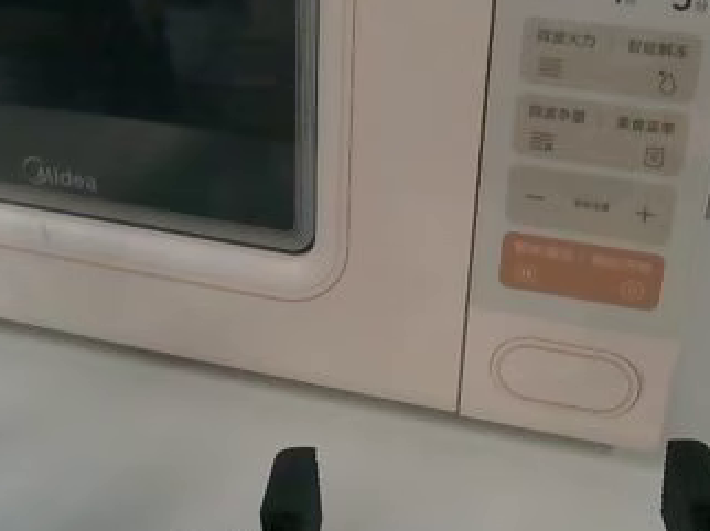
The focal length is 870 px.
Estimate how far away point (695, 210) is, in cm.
29.9
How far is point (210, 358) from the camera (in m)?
0.37
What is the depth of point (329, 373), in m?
0.36
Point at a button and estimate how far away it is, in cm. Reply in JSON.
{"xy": [567, 377], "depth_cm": 33.4}
